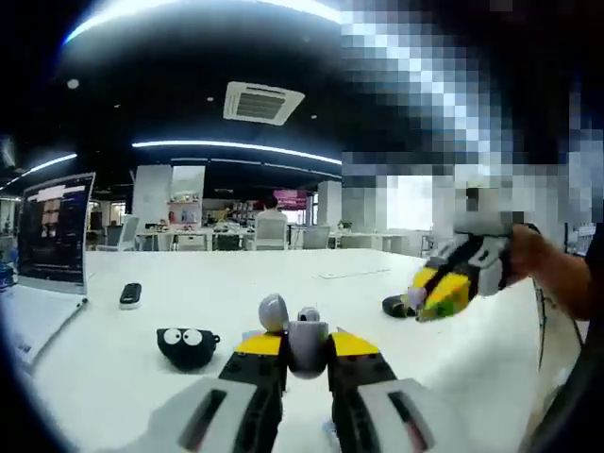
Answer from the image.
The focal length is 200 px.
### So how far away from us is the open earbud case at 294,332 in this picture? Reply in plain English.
The open earbud case at 294,332 has a depth from the camera of 9.7 centimeters.

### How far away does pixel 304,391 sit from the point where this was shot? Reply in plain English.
Seen from the camera, pixel 304,391 lies at a depth of 15.1 centimeters.

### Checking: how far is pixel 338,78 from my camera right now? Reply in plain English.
The estimated depth of pixel 338,78 from the camera is 175.0 centimeters.

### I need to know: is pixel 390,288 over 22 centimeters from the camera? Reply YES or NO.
YES.

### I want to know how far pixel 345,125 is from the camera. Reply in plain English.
The distance from the camera to pixel 345,125 is 288.9 centimeters.

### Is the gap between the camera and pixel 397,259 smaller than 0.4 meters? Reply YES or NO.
NO.

